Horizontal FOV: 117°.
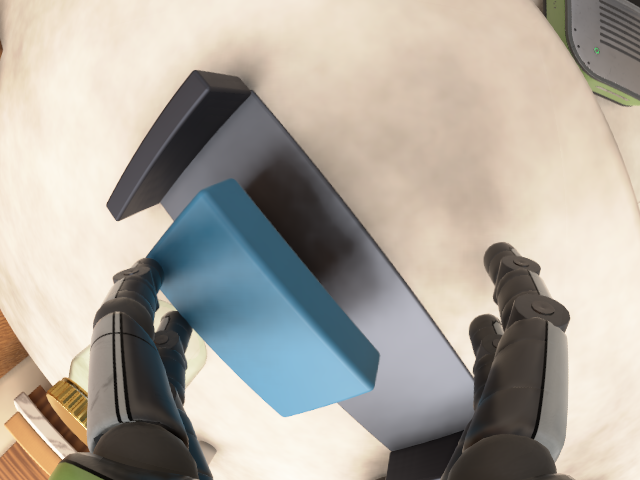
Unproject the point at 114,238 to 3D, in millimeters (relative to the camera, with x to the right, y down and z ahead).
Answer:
(-170, -1, 221)

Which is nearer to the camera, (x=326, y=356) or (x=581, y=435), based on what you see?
(x=326, y=356)

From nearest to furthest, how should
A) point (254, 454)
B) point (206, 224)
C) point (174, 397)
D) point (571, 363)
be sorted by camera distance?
point (174, 397) → point (206, 224) → point (571, 363) → point (254, 454)

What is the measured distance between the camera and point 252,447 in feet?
0.94

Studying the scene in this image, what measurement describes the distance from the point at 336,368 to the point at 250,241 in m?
0.06

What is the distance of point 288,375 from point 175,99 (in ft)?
0.44

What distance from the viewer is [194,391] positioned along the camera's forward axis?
0.27 m

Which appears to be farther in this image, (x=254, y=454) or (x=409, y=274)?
(x=254, y=454)

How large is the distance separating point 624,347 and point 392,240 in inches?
7.74

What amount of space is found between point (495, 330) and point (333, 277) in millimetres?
91

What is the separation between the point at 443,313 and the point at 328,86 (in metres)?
0.14

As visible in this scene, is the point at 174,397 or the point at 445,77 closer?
the point at 174,397

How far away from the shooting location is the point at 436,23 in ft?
0.38

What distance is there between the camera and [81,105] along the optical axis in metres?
0.18

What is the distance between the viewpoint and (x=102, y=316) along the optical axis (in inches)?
2.72

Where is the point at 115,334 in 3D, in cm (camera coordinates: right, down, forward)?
(-4.7, 2.2, 6.0)

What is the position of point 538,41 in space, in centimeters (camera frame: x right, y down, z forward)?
(10.4, -9.4, 10.2)

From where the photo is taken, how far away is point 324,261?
173 millimetres

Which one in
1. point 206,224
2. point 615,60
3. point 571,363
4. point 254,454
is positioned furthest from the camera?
point 615,60

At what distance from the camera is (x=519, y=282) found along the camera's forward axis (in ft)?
0.28

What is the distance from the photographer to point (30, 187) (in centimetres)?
24.4

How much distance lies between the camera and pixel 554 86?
0.11 meters
